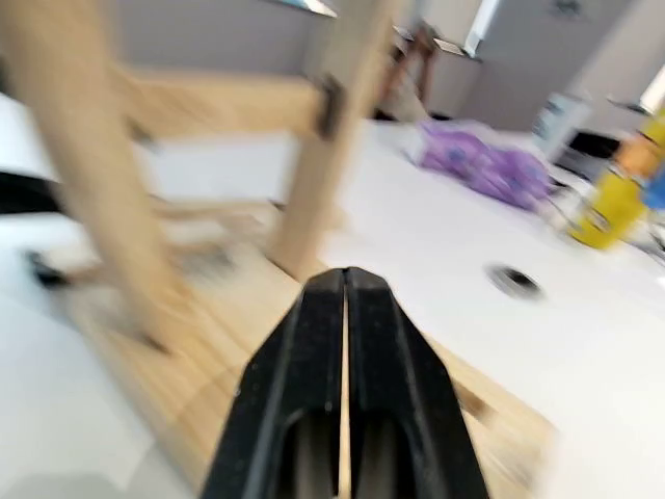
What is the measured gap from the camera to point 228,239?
25.6 centimetres

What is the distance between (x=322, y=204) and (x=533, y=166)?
45.9 centimetres

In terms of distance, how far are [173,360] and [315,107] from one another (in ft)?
0.507

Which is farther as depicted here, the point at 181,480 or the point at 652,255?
the point at 652,255

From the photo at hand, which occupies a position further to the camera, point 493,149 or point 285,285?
point 493,149

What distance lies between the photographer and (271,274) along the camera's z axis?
0.235 meters

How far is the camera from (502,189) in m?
0.526

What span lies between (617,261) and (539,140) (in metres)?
0.500

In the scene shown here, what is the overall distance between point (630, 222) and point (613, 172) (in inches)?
2.95

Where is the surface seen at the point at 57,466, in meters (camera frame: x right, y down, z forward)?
(-0.113, 0.082, 0.126)

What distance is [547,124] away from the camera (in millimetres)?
784

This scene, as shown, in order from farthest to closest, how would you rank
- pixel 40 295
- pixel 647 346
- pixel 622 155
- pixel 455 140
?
pixel 455 140 > pixel 622 155 > pixel 647 346 > pixel 40 295

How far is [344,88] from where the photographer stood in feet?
0.567

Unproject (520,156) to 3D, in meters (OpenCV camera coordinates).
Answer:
(0.298, -0.176, 0.513)

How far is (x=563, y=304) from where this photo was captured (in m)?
0.311

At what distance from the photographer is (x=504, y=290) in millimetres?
304

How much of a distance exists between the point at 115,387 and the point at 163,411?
33 millimetres

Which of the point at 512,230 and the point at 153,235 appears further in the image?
the point at 512,230

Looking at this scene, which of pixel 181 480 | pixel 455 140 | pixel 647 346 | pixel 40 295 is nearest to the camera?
pixel 181 480

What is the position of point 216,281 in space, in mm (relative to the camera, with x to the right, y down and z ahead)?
(-82, 11, 217)

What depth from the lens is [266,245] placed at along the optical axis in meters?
0.262

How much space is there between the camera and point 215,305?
199mm

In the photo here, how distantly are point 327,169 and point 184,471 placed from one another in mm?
169
